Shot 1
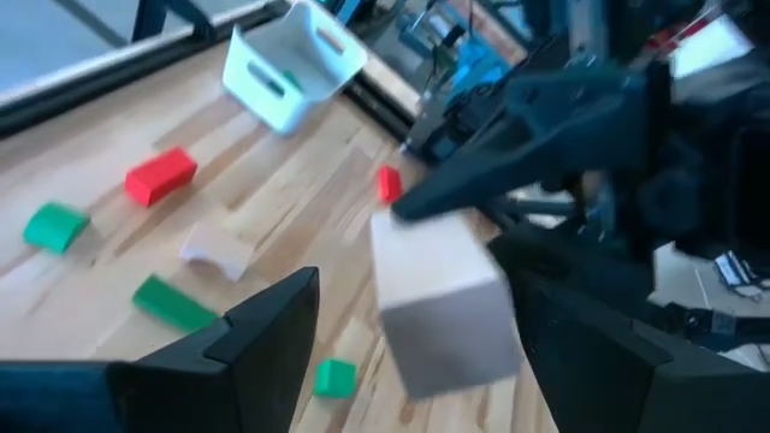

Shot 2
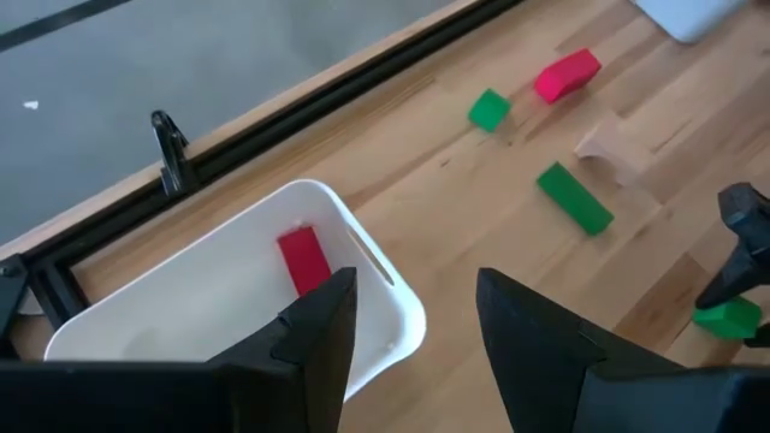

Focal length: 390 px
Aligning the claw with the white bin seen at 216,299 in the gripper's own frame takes 14.8 cm to the left and 11.2 cm down.
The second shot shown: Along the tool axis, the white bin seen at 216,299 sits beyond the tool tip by 17.5 cm.
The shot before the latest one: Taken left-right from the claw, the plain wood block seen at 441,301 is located 0.2 cm to the right.
